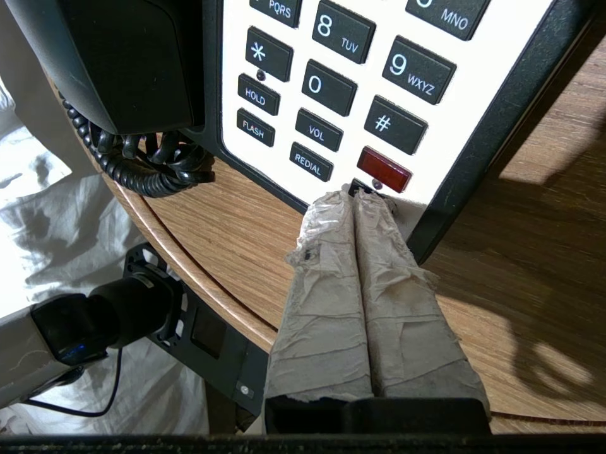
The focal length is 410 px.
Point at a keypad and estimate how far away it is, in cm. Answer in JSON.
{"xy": [351, 75], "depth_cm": 9.8}
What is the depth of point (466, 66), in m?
0.08
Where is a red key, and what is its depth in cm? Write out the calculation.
Position in the image: (385, 170)
Endpoints: (360, 156), (407, 184)
Apparent size = sqrt((407 - 360)**2 + (184 - 156)**2) = 55 px
Actual size ~ 1.5 cm
Distance from the camera = focal length * actual size / apparent size = 410 * 1.5 / 55 = 11.2 cm
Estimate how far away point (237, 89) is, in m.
0.12
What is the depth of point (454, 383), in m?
0.07
